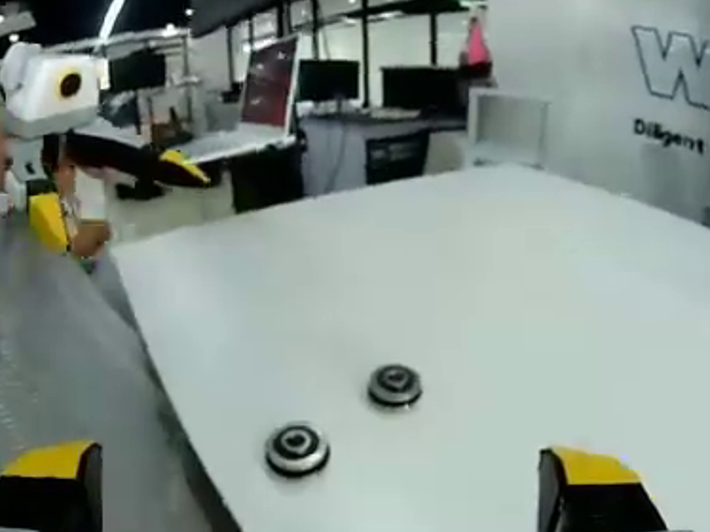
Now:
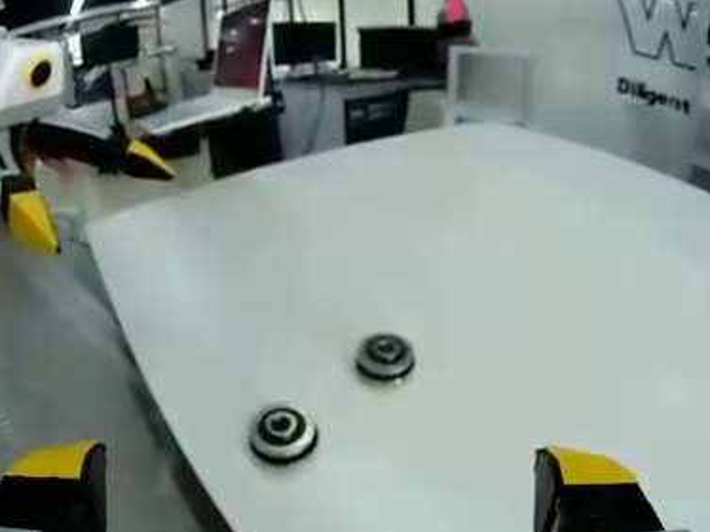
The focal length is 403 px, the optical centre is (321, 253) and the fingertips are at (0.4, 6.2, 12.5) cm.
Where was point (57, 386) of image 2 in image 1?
[80, 399]
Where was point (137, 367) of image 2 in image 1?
[159, 384]
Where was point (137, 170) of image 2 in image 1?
[170, 177]
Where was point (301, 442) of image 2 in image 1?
[313, 457]
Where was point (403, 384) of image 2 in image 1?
[411, 410]
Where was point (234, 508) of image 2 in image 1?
[249, 518]
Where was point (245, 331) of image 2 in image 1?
[264, 356]
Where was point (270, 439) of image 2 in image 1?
[285, 454]
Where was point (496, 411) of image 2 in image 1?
[500, 436]
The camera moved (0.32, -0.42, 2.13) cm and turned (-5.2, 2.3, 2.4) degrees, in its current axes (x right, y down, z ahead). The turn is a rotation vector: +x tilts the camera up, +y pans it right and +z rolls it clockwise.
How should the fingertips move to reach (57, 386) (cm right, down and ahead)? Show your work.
Match in image 1: (80, 399)
Lens distortion: too large to triangulate
Depth ≈ 26.8 cm
Right of the camera ≈ -21.7 cm
Down from the camera ≈ 10.9 cm
From the fingertips = (right, down, depth) − fingertips = (-21.7, 10.9, 26.8) − (0.4, 6.2, 12.5) = (-22.1, 4.7, 14.3) cm
Is that point where the fingertips would close? no
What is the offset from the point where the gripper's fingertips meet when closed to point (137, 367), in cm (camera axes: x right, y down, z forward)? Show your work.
Match in image 1: (159, 384)
Lens distortion: too large to triangulate
Depth ≈ 30.9 cm
Right of the camera ≈ -15.6 cm
Down from the camera ≈ 9.7 cm
From the fingertips = (right, down, depth) − fingertips = (-15.6, 9.7, 30.9) − (0.4, 6.2, 12.5) = (-16.0, 3.5, 18.4) cm
Is that point where the fingertips would close? no
